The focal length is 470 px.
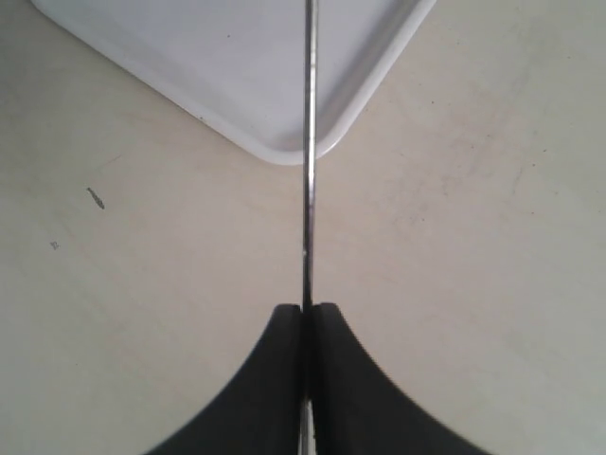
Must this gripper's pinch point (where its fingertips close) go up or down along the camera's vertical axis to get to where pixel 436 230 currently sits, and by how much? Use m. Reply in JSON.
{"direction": "up", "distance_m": 0.023}

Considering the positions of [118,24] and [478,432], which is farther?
[118,24]

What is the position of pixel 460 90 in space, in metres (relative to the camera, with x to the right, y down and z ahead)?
(0.077, -0.057, 0.227)

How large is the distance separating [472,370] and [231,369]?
113 mm

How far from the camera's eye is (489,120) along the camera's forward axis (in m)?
0.224

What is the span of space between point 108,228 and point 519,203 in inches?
7.96

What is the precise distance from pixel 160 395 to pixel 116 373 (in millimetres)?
25

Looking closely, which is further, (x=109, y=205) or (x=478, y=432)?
(x=109, y=205)

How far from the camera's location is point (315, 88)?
232 millimetres

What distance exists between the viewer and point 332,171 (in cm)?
23.0

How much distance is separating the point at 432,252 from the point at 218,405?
166 millimetres

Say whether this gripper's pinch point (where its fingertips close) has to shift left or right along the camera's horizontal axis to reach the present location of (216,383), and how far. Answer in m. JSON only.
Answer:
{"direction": "left", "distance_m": 0.043}

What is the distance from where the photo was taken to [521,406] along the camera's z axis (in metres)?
0.213

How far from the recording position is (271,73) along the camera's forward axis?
0.237 metres

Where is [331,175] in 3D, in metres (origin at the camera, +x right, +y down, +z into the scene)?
(0.015, -0.017, 0.230)

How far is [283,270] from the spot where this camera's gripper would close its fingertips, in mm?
109

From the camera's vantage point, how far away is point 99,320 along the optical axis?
0.237 m

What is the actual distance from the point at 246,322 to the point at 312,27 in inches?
5.91

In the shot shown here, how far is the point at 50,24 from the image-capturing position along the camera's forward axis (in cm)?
25.2

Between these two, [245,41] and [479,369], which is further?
[245,41]

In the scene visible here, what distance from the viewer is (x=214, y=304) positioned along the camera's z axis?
0.231 metres

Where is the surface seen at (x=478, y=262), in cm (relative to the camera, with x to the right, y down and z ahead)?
(8.3, 2.5, 21.9)

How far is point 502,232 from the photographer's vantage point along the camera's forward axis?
219 millimetres

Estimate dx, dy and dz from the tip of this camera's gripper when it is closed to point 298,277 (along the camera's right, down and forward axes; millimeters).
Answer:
(-3, -1, 108)

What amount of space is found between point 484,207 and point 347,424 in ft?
0.577
